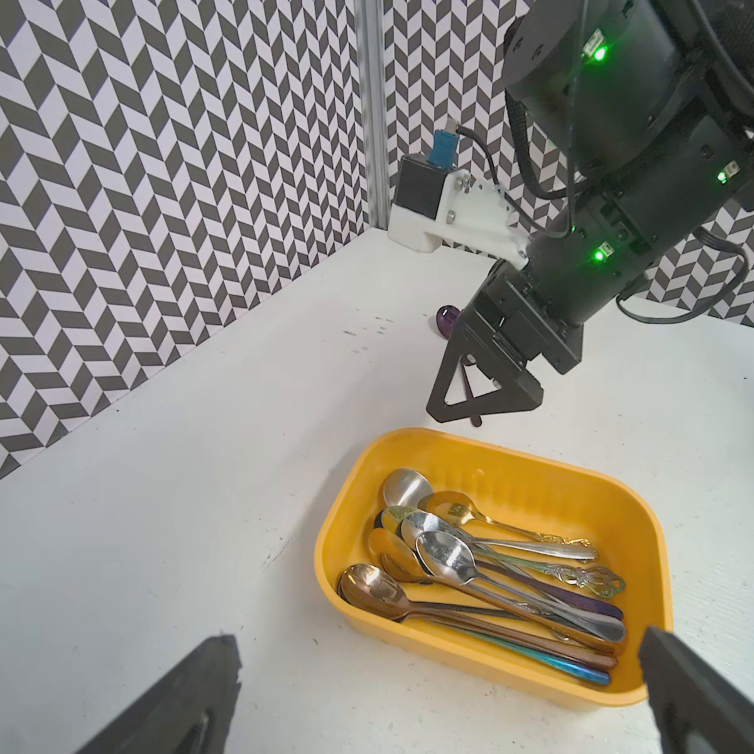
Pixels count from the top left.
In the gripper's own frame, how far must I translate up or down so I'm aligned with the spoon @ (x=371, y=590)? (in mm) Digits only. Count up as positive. -172
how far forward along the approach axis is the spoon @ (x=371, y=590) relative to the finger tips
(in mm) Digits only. 156
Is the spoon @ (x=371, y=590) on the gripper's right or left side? left
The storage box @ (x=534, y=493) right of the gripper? yes
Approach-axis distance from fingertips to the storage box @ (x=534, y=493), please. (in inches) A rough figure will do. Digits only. 9
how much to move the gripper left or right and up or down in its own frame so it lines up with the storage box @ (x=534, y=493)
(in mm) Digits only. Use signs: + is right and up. [110, -149]
